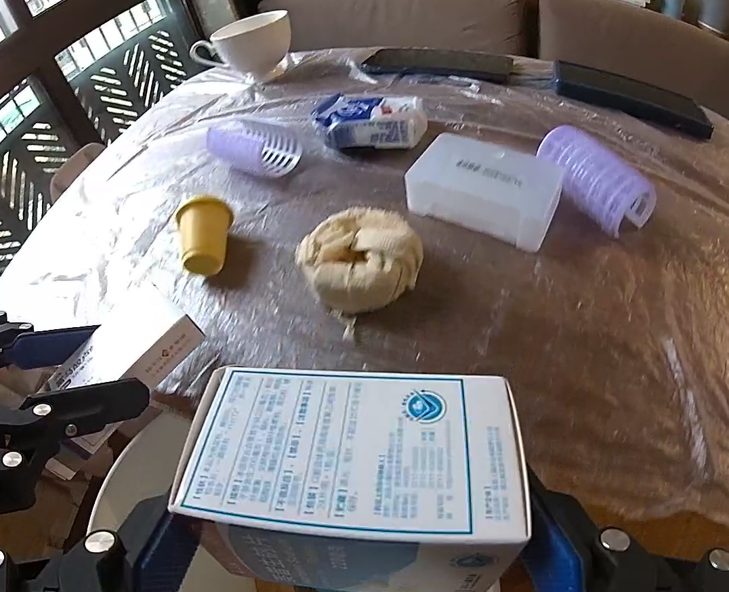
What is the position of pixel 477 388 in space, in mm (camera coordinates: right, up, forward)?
(24, -19, 84)

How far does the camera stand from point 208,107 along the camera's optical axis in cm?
39.9

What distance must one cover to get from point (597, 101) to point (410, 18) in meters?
1.112

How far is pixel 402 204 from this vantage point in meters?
0.246

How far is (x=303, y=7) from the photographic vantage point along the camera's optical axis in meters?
1.189

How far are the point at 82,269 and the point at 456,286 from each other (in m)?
0.280

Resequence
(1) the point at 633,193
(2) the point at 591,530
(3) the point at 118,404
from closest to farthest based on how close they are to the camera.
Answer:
(2) the point at 591,530 → (3) the point at 118,404 → (1) the point at 633,193

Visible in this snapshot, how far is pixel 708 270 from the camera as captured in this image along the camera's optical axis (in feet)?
0.580

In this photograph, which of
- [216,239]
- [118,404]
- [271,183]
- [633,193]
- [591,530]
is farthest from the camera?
[271,183]

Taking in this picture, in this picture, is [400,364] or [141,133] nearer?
[400,364]

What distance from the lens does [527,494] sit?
0.219ft

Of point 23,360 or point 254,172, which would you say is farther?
point 254,172

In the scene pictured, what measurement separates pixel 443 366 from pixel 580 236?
114mm

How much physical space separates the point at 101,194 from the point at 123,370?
287 millimetres

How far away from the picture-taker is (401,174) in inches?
10.39

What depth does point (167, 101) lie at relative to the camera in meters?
0.453

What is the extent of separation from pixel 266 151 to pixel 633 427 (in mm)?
267

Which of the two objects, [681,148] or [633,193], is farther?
[681,148]

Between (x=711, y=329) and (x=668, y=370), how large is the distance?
4.0cm

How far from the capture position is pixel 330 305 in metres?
0.200

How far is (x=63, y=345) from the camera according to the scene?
0.163m

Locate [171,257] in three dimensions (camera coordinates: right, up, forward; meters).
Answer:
(-0.129, 0.029, 0.258)

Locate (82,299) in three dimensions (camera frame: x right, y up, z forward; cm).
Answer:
(-20.6, 0.4, 25.5)
